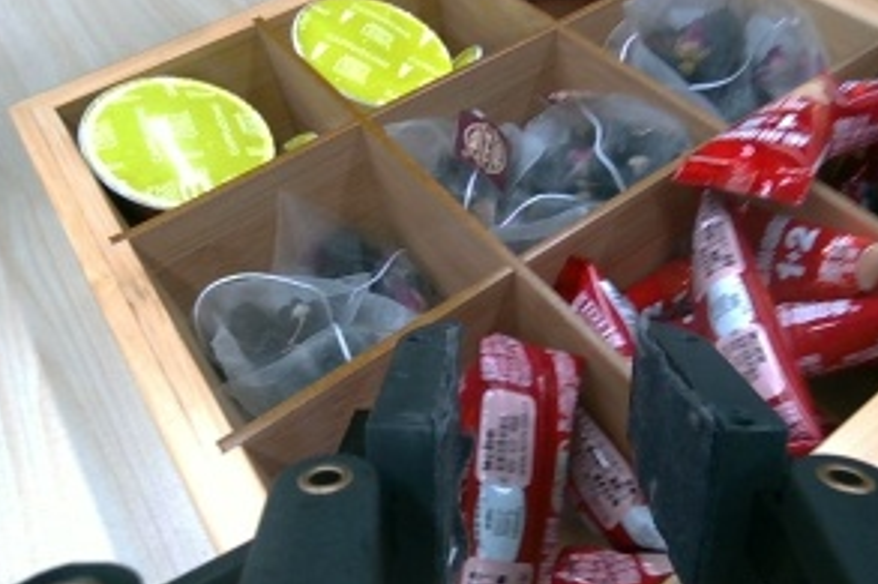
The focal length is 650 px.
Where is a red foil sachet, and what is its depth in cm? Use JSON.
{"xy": [519, 384], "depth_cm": 12.4}
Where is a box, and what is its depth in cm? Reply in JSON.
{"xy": [154, 262], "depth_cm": 16.6}
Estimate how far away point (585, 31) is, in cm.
20.2
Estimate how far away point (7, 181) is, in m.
0.291
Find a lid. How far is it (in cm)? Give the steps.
Pixel: (172, 136)
Edges: (93, 172), (240, 99)
Size in pixels = √((240 − 93)² + (172 − 99)²) = 164 px
Real size ≈ 5.1 cm
Distance from the camera = focal length × real size / size in pixels = 650 × 5.1 / 164 = 20.2 cm
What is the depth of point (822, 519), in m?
0.059
